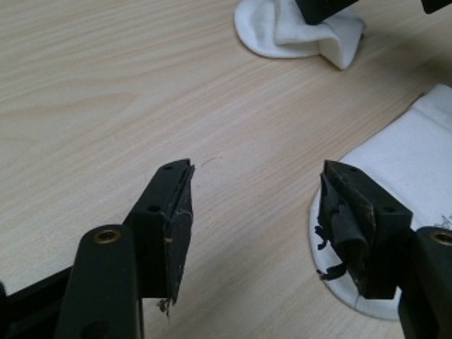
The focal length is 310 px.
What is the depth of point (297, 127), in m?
0.181
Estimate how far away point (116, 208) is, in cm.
13.5
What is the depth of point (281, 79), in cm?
20.2
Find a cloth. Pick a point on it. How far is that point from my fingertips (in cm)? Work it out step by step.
Where the fingertips would meet: pixel (257, 190), depth: about 11.4 cm
Cloth: pixel (276, 34), depth: about 21.0 cm
Forward = object depth - fingertip depth = 21.0 - 11.4 = 9.6 cm
Right of the fingertips: about 2.1 cm
Down from the fingertips: about -10.0 cm
Straight-line distance = sqrt(forward^2 + right^2 + down^2) = sqrt(9.6^2 + 2.1^2 + (-10.0)^2) = 14.0 cm
